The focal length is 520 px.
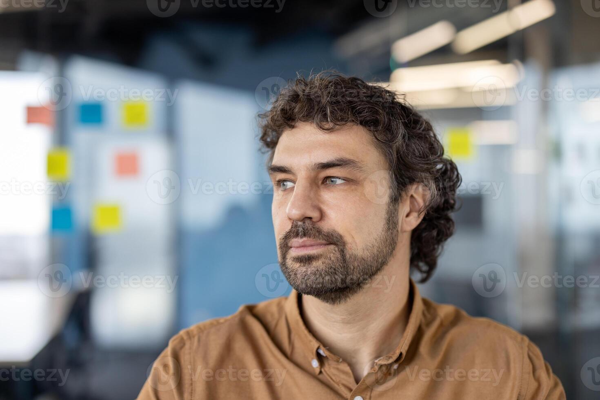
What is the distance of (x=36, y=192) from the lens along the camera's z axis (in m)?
2.90

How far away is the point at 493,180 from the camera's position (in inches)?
112

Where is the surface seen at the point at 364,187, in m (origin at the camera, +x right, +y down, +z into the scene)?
(0.20, -0.04, 1.57)

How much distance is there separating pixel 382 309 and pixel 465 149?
5.07ft

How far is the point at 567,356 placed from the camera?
2.82 meters

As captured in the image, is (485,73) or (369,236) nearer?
(369,236)

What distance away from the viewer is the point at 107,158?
2.93 metres

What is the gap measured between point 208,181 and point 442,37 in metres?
1.55

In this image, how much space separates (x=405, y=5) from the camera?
289 centimetres

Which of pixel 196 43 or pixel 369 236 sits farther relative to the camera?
pixel 196 43

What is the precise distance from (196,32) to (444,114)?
1.48 meters

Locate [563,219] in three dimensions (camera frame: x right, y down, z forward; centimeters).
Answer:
(145, 11, 284)

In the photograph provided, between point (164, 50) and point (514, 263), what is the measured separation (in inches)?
90.6

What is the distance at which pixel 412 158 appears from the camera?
70.2 inches

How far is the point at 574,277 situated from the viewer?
111 inches

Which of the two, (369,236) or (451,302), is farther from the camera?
(451,302)

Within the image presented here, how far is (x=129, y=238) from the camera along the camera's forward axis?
293 cm

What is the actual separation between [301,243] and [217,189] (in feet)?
4.96

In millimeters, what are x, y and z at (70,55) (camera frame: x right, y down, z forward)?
(-1310, -824, 2939)

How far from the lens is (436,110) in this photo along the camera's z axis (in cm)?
289

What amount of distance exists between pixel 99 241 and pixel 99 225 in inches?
3.7
